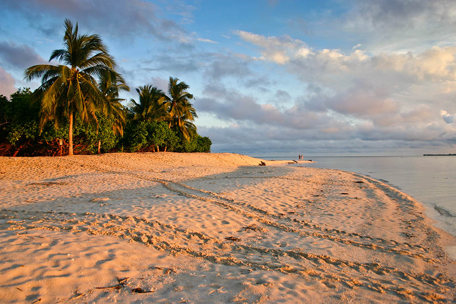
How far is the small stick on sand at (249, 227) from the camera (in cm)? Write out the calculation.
Edges: (242, 227), (256, 227)
Physical size ~ 31.7 cm
Apparent size = 256 - 242 = 14 px
Focal length ~ 250 px
Depth = focal length * physical size / apparent size = 250 * 31.7 / 14 = 566.1 cm
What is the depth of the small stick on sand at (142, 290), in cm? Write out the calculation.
Edges: (131, 289), (154, 291)
Physical size ~ 26.7 cm
Apparent size = sqrt((154 - 131)**2 + (291 - 289)**2) = 23 px
Depth = focal length * physical size / apparent size = 250 * 26.7 / 23 = 290.2 cm
